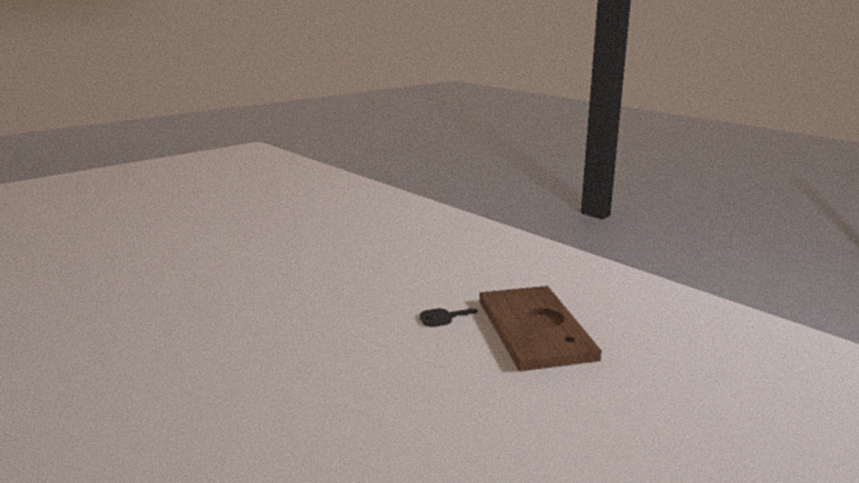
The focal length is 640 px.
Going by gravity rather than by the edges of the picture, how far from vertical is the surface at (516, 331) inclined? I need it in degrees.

90

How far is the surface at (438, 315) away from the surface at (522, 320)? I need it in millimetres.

69

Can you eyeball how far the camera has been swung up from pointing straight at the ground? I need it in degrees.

68

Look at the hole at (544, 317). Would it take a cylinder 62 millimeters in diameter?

no

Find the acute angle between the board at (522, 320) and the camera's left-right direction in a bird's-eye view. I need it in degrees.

79

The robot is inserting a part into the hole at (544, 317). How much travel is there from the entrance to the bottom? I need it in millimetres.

6

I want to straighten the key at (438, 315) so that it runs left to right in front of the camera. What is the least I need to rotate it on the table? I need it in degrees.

18

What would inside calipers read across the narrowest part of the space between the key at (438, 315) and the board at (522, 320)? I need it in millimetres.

6

